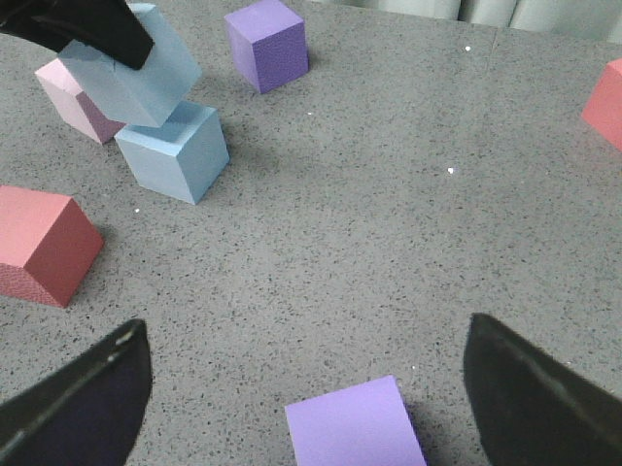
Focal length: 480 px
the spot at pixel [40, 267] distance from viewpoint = 33.1 cm
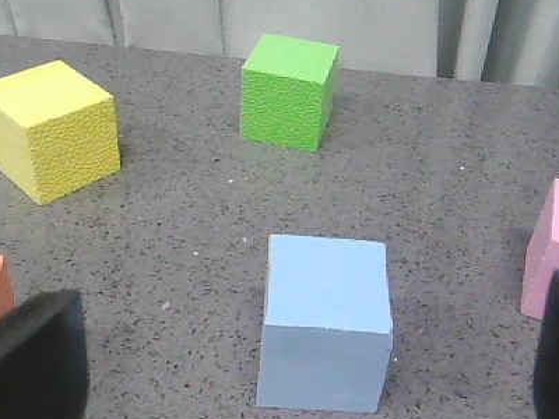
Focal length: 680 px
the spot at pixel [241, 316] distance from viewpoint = 38.8 cm
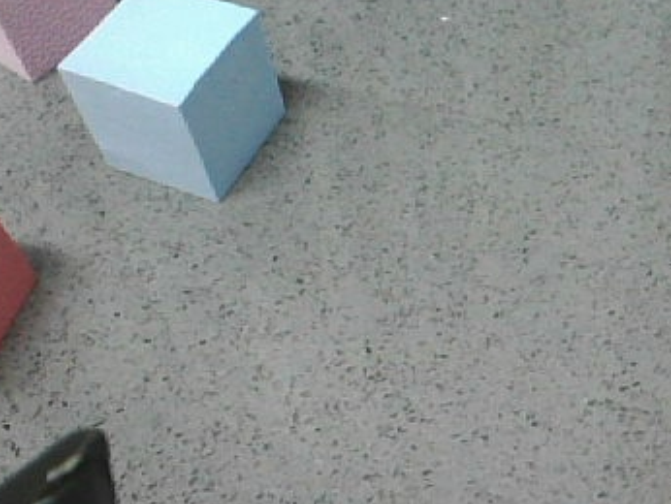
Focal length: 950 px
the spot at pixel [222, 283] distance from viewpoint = 40.0 cm
